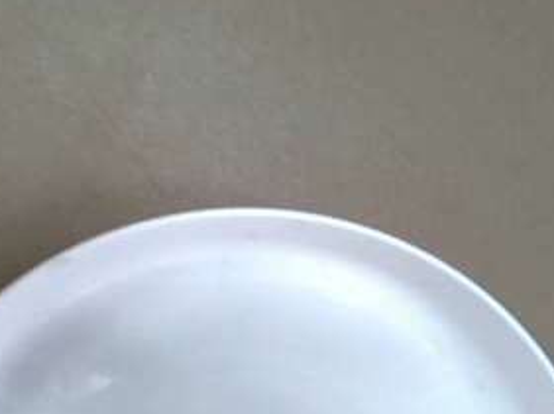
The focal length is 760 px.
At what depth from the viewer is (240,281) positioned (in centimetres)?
18.5

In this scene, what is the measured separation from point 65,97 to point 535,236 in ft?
0.409

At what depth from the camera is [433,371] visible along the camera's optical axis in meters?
0.193

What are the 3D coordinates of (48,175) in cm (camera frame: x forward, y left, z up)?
(18.6, 5.7, 0.8)

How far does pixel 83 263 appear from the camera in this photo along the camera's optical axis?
17.3cm

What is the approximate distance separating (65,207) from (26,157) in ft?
0.051

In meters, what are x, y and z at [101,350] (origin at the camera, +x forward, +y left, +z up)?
(0.181, 0.043, -0.035)

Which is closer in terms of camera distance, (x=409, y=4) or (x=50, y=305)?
(x=50, y=305)

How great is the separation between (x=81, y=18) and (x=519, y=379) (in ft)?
0.454

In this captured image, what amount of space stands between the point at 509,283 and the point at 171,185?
9.1cm

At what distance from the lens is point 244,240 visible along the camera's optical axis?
0.182 metres

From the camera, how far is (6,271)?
18.4cm

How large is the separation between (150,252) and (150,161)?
2.5cm

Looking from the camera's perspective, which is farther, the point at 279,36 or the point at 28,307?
the point at 279,36

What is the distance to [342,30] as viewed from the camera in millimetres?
198

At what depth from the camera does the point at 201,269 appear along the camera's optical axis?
18.3 cm

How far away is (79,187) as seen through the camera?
187 mm

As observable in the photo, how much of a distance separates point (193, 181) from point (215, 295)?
0.029 meters

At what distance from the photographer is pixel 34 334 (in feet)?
0.577

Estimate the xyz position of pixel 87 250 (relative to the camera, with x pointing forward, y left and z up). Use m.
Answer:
(0.172, 0.044, -0.010)
